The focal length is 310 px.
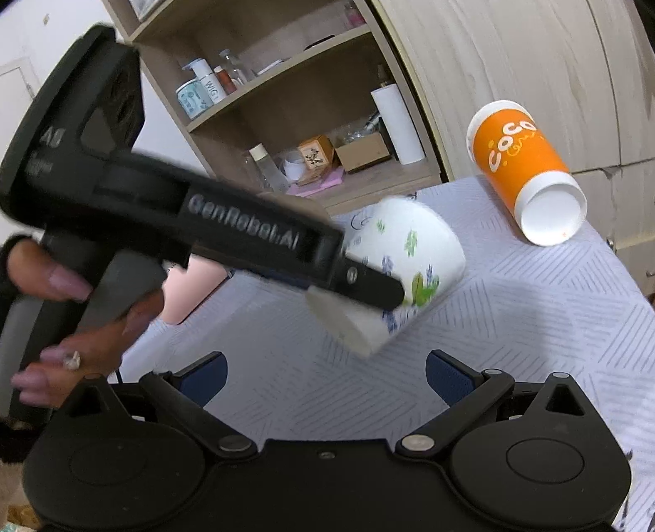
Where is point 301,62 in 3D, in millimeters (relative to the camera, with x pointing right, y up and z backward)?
(-50, 403, -516)

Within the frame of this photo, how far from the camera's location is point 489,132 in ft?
0.769

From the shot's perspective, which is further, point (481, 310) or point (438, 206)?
point (438, 206)

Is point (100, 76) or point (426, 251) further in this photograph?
point (426, 251)

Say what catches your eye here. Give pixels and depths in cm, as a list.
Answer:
- white patterned cloth (516, 328): 16.1 cm

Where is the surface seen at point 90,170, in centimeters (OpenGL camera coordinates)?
(-6.8, 2.9, -6.7)

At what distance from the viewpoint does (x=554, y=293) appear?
6.44 inches

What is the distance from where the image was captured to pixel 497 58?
0.360 metres

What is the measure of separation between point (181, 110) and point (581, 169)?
0.868m

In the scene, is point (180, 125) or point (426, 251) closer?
point (426, 251)

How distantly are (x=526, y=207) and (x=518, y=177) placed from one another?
2.6 centimetres

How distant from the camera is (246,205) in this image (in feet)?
0.267

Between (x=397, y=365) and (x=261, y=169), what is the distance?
740 millimetres

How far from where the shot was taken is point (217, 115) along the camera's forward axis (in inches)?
27.09

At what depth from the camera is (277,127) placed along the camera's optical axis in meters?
0.855

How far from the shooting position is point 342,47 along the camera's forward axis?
53.6 cm

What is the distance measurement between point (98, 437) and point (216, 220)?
63mm

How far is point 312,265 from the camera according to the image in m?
0.089
